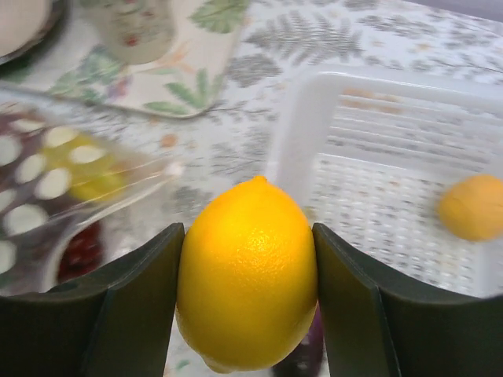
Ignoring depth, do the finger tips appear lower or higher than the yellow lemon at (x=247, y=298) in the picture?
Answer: In the picture, the finger tips appear higher than the yellow lemon at (x=247, y=298).
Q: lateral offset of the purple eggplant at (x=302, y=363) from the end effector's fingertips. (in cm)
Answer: It's 4 centimeters right.
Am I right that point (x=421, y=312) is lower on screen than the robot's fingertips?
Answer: Yes.
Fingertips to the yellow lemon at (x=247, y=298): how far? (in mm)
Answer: Around 40 millimeters to the yellow lemon at (x=247, y=298).
